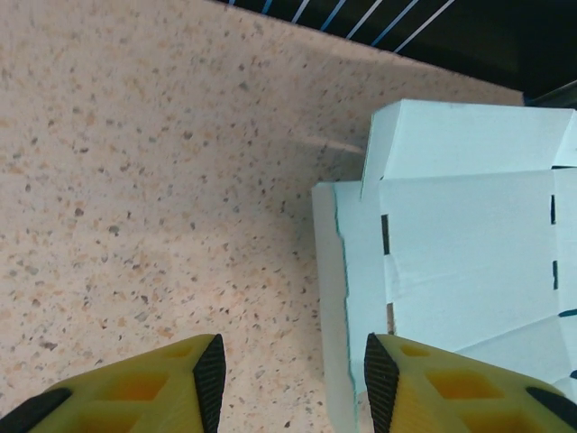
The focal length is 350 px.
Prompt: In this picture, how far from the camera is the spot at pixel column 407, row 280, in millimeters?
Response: 185 millimeters

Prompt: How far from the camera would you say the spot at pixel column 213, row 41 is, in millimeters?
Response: 173 millimeters

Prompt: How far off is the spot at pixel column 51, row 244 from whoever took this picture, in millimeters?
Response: 132 millimeters

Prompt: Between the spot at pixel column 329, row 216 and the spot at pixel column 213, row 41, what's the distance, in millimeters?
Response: 103 millimeters

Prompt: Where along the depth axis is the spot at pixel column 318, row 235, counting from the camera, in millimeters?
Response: 174 millimeters

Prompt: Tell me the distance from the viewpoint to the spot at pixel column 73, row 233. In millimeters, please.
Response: 136 millimeters

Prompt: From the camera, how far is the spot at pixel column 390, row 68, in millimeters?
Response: 219 millimeters

